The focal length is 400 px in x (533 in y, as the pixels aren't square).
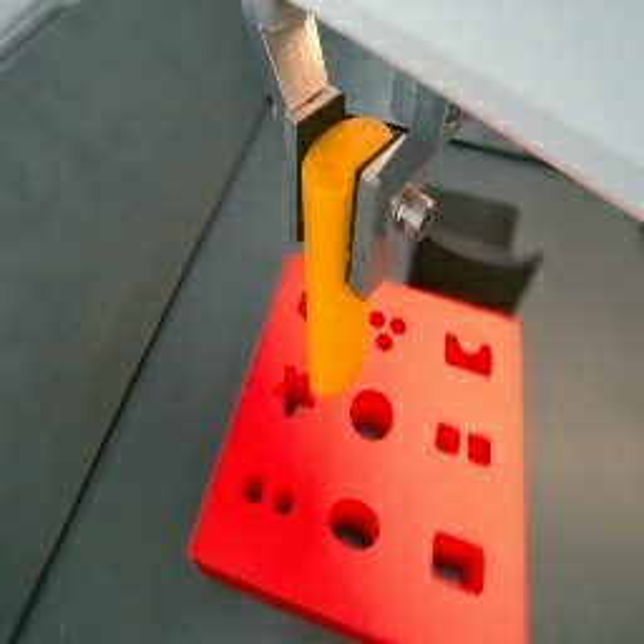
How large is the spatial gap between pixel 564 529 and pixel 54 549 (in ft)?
1.38

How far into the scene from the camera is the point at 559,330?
1.386ft

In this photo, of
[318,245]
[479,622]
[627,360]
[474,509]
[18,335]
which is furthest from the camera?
[627,360]

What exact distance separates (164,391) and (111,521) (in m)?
0.10

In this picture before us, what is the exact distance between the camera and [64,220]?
0.35 m

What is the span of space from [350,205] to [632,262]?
50.6 centimetres

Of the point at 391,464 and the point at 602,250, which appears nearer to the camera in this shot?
the point at 391,464

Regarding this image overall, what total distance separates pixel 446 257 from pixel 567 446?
0.569ft

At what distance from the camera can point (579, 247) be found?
1.572ft

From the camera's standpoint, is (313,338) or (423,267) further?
(423,267)

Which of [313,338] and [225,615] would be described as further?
[225,615]

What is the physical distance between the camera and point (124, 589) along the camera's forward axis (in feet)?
1.00

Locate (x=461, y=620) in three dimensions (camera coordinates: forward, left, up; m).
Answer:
(0.256, -0.097, -0.145)

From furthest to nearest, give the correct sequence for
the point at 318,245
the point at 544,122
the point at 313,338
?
the point at 313,338 > the point at 318,245 > the point at 544,122

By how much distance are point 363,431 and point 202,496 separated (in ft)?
0.48

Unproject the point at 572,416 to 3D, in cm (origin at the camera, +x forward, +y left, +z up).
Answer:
(37.7, -24.9, -6.6)

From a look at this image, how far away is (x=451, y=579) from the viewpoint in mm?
302

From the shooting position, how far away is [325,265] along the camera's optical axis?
0.14 m

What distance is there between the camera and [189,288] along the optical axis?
441mm

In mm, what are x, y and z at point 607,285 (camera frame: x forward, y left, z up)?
(452, -340, 34)

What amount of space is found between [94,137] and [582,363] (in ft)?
1.70

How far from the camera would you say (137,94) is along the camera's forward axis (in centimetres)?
42.0

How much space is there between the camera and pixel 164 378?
388mm
